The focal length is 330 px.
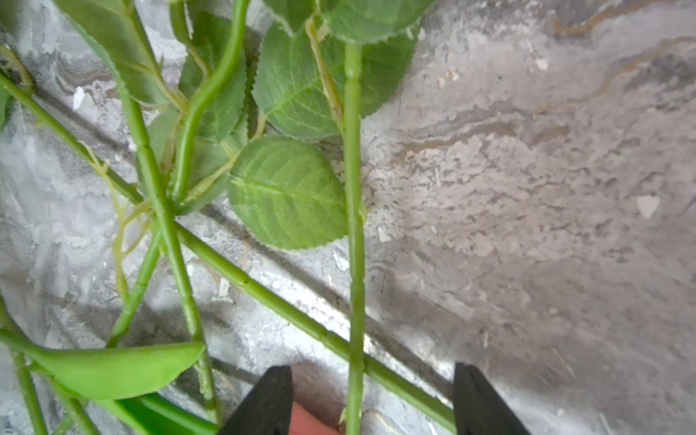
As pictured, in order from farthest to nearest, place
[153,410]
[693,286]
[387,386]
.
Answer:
[153,410] > [387,386] > [693,286]

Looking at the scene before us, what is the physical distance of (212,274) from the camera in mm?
154

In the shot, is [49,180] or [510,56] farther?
[49,180]

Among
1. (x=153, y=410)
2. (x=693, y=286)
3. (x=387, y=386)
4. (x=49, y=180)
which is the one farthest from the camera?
(x=49, y=180)

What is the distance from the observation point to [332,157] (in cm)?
11.4

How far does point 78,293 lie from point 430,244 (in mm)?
199

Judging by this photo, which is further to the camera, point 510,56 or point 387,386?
point 387,386

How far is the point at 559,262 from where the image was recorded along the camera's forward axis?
0.095 metres

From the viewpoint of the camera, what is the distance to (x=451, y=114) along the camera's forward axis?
101 millimetres

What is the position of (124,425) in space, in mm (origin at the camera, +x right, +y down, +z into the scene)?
(-121, 105, 197)

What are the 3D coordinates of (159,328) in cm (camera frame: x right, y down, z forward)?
(-9.2, 5.0, 17.4)

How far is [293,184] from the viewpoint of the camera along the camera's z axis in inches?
4.18

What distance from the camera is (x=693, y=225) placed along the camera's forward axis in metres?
0.080

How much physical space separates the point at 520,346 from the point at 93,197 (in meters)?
0.207

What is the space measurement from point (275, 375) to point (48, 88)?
19.7 cm

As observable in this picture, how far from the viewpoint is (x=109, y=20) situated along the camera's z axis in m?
0.104

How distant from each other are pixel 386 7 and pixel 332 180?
1.95 inches

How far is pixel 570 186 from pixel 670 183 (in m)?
0.024

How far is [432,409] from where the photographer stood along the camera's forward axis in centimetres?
11.2

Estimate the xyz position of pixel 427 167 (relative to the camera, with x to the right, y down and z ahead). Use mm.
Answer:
(27, -16, 107)

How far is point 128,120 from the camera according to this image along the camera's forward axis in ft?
0.387

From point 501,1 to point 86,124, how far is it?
7.75 inches
